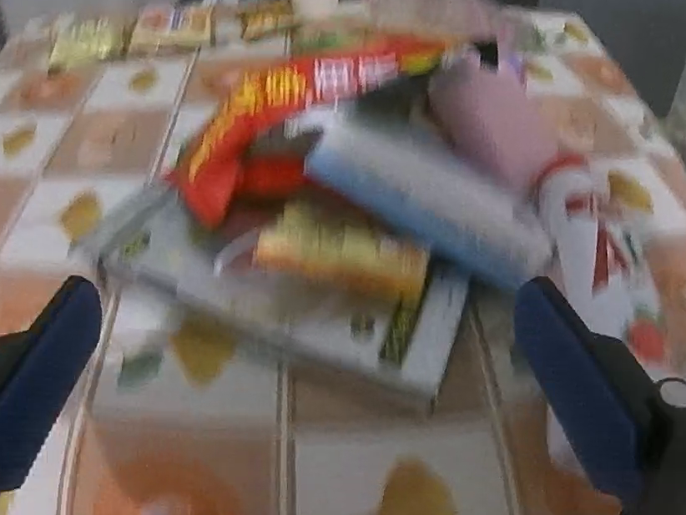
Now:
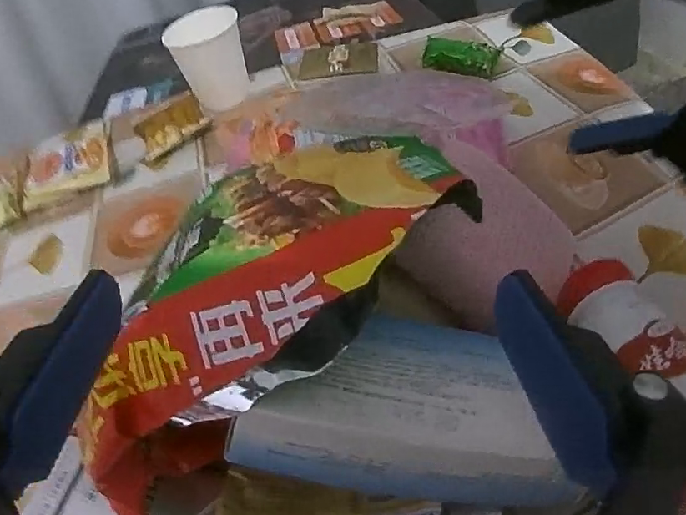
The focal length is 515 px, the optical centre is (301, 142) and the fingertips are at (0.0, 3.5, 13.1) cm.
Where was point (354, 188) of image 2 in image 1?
[423, 33]
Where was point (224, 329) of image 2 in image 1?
[333, 68]
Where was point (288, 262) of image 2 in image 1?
[379, 48]
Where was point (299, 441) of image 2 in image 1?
[358, 159]
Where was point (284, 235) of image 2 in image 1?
[379, 38]
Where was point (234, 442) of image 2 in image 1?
[317, 150]
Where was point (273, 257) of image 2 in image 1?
[371, 47]
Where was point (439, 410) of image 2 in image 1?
[445, 176]
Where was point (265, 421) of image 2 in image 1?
[342, 139]
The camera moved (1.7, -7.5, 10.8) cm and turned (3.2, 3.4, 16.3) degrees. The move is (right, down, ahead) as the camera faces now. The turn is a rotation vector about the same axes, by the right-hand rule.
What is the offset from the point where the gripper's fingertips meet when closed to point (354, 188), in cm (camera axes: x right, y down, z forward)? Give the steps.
In image 1: (423, 33)
Lens distortion: small
Corrected for the turn = (423, 33) rotated by (-3.2, -3.4, -16.3) degrees = (360, 39)
Shift in y = 39 - 188 = -149 px
Pixels from centre = 39 - 142 = -103 px
Depth = (focal length × move down - pixels from centre × move ahead) / shift = (515 × (-7.5) - (-103) × 10.8) / (-149) = (-3862.5 - (-1112.4)) / (-149) = -2750.1 / (-149) = 18.5 cm
Right of the camera = (x - centre x) × depth / focal length = (354 - 301) × 18.5 / 515 = 1.9 cm
Down from the camera = (y - centre y) × depth / focal length = (188 - 142) × 18.5 / 515 = 1.7 cm
Offset = (right, down, depth) - fingertips = (1.9, 1.7, 18.5) - (0.0, 3.5, 13.1) = (1.9, -1.8, 5.4) cm
Between the fingers? no
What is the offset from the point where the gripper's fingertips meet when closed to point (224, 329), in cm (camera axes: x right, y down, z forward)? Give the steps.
In image 1: (333, 68)
Lens distortion: small
Corrected for the turn = (333, 68) rotated by (-3.2, -3.4, -16.3) degrees = (285, 95)
Shift in y = 95 - 329 = -234 px
Pixels from centre = 95 - 142 = -47 px
Depth = (focal length × move down - pixels from centre × move ahead) / shift = (515 × (-7.5) - (-47) × 10.8) / (-234) = (-3862.5 - (-507.6)) / (-234) = -3354.9 / (-234) = 14.3 cm
Right of the camera ≈ -2.3 cm
Down from the camera ≈ 5.5 cm
Offset = (right, down, depth) - fingertips = (-2.3, 5.5, 14.3) - (0.0, 3.5, 13.1) = (-2.3, 2.0, 1.2) cm
Between the fingers? no
